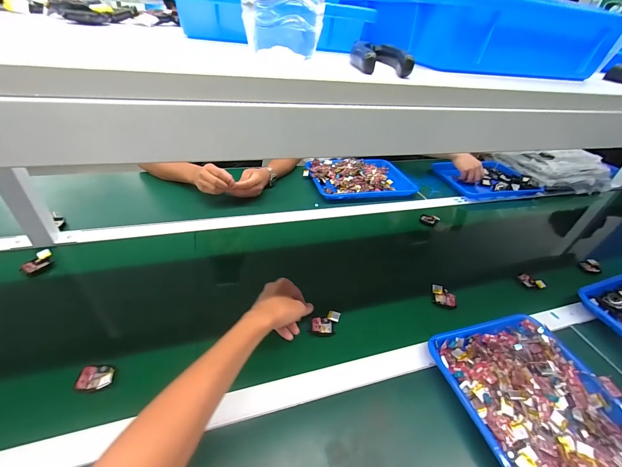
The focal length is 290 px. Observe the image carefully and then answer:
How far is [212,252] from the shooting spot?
3.826 feet

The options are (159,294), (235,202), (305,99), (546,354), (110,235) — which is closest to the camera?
(305,99)

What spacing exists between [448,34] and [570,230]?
59.05 inches

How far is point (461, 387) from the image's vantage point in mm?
447

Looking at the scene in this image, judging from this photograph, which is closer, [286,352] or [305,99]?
[305,99]

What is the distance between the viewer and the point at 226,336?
338 millimetres

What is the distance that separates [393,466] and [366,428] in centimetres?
5.1

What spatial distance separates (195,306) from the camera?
3.412ft

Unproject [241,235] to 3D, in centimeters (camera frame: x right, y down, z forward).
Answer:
(-28.0, 0.8, 117.8)

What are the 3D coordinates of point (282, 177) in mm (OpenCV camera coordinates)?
(-93, -183, 960)

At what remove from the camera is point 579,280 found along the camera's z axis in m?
0.65

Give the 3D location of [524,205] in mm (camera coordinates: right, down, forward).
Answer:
(765, -101, 1043)

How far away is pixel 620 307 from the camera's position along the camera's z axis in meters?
0.58

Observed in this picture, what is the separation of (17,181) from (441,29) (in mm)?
715

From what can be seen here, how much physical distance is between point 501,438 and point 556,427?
0.11 metres

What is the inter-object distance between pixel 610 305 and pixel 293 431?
2.225 feet

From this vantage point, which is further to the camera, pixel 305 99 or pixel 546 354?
pixel 546 354

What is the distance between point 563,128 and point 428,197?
38.4 cm

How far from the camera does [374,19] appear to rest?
324 mm

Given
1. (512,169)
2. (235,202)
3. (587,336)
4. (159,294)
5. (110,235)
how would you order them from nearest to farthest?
1. (587,336)
2. (110,235)
3. (235,202)
4. (159,294)
5. (512,169)

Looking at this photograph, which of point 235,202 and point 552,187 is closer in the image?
point 235,202

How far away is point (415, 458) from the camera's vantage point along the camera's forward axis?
38.7 centimetres

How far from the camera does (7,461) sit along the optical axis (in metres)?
0.36
